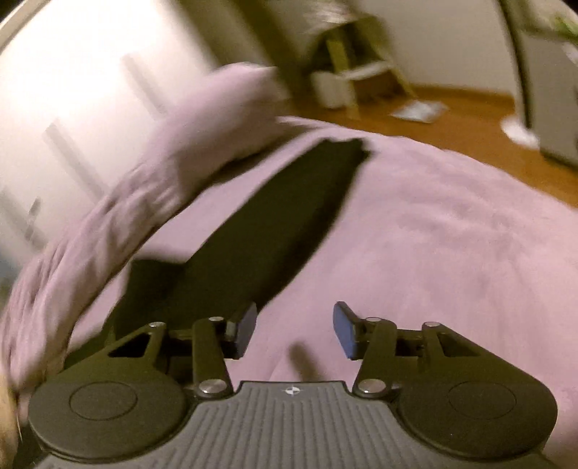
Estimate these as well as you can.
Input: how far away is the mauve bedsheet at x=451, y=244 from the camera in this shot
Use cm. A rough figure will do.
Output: 18 cm
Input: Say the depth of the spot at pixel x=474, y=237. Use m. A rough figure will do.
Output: 0.17 m
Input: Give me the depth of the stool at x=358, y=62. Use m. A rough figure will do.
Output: 1.75 m
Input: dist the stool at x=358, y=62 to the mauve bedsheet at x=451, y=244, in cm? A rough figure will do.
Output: 220 cm
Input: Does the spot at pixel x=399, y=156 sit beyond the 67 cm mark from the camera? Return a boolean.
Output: False
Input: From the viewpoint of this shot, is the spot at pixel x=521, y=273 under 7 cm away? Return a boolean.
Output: False
